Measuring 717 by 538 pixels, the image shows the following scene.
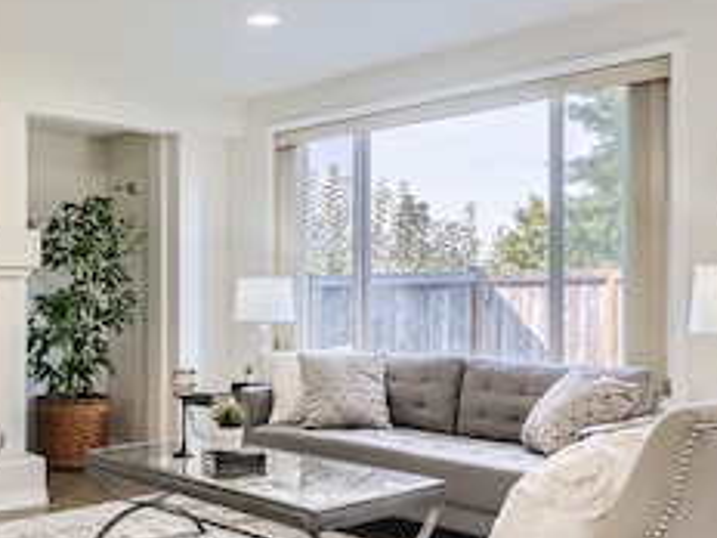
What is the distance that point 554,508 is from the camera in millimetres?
1616

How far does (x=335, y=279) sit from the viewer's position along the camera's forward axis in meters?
5.77

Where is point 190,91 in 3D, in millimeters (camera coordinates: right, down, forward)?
(-1102, -1145, 5720)

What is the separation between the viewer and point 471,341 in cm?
510

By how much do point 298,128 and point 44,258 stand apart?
1902 mm

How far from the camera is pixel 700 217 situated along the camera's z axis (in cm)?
423

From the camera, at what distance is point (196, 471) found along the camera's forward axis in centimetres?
341

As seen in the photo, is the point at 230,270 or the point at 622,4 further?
the point at 230,270

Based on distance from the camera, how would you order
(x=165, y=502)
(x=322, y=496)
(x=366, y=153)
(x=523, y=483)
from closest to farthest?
1. (x=523, y=483)
2. (x=322, y=496)
3. (x=165, y=502)
4. (x=366, y=153)

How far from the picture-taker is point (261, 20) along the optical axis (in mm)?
4330

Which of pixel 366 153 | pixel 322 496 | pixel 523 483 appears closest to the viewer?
pixel 523 483

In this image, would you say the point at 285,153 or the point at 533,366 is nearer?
the point at 533,366

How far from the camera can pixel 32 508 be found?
4475 mm

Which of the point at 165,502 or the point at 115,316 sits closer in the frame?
the point at 165,502

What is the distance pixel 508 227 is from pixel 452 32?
104cm

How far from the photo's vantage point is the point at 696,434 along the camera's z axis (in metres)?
1.53

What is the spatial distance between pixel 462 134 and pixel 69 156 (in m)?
2.80

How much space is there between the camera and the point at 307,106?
5752 mm

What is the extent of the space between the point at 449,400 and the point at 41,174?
324 cm

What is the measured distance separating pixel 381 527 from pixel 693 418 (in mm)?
3135

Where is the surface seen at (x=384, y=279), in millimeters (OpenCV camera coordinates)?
(119, 67, 5525)

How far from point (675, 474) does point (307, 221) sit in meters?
4.48

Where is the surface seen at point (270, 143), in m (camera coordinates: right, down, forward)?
(-0.61, -0.82, 5.96)
